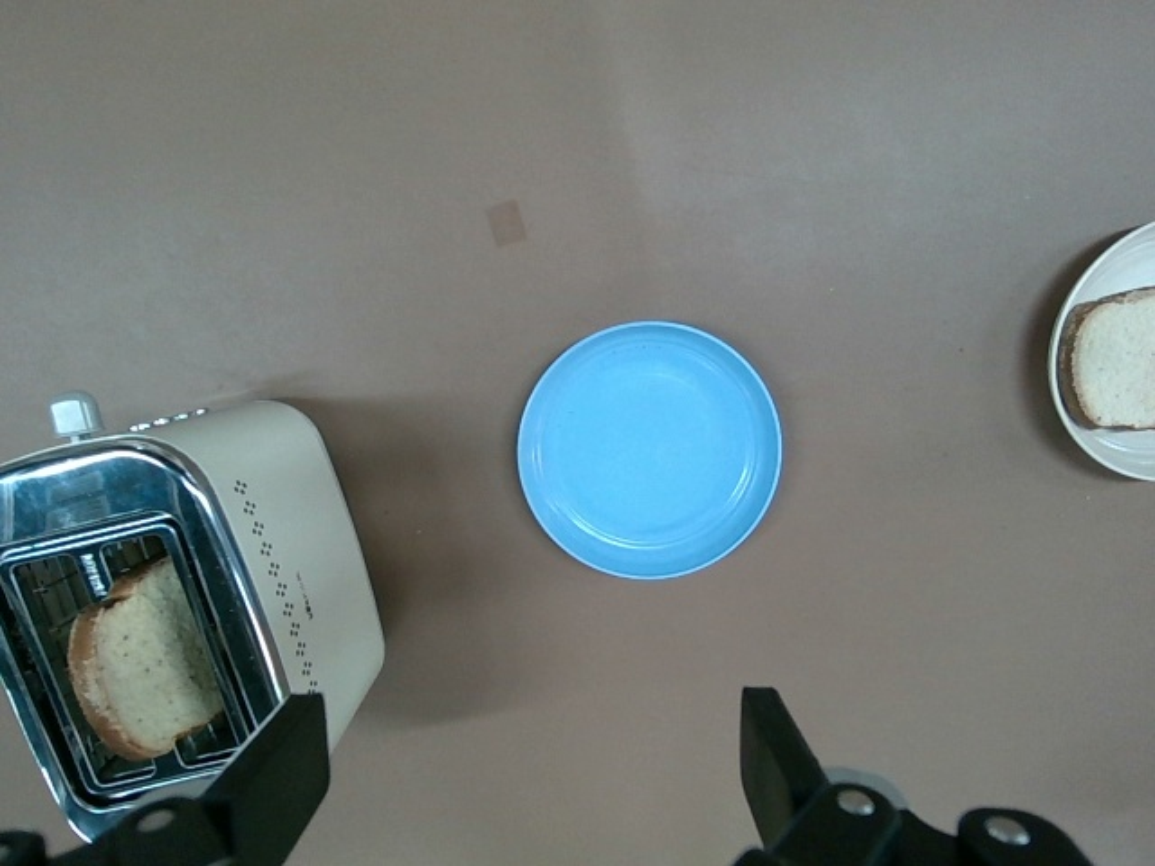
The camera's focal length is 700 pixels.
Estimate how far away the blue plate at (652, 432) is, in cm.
53.2
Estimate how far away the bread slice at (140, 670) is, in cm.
38.8
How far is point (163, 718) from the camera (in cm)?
37.6
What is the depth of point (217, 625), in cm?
38.8
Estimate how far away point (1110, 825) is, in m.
0.61
